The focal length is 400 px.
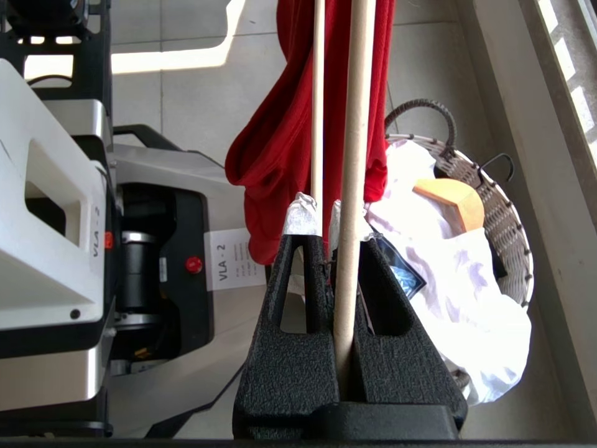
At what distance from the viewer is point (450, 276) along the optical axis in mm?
588

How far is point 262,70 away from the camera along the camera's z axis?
111.9 cm

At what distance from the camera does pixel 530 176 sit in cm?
94.2

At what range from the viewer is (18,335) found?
436 mm

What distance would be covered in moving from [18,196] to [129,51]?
3.182 ft

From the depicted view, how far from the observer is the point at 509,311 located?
1.877ft

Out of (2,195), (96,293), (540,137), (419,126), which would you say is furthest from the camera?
(419,126)

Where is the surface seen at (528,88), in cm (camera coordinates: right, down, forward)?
(51.7, -30.5, 91.1)

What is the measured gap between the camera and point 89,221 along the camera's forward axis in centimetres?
45.1

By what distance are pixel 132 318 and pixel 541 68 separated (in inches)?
37.71

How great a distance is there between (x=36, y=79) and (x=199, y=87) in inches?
22.83

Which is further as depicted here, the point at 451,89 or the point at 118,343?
the point at 451,89

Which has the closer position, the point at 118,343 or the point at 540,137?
the point at 118,343

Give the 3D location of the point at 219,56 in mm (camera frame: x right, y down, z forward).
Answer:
(-220, -465, 1123)

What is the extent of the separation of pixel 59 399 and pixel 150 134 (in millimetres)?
520

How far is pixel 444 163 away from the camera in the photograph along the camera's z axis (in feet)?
2.28

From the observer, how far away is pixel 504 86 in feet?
3.30

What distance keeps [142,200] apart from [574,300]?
88.8cm

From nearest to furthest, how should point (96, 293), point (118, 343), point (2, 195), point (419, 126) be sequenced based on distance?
point (2, 195) → point (96, 293) → point (118, 343) → point (419, 126)

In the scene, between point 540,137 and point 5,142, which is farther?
point 540,137

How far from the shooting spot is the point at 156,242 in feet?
2.50

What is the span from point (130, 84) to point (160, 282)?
0.65 meters

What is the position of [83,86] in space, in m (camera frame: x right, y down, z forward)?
(-0.290, -0.186, 0.538)
